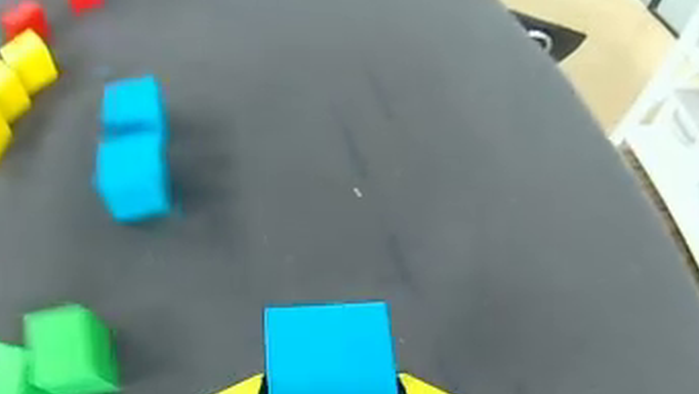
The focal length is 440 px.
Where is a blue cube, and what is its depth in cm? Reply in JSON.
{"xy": [331, 372], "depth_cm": 9.6}
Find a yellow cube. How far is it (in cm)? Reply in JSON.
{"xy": [27, 52], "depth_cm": 22.5}
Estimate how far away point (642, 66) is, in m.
1.883
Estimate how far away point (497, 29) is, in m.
0.350
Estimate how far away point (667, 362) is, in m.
0.202
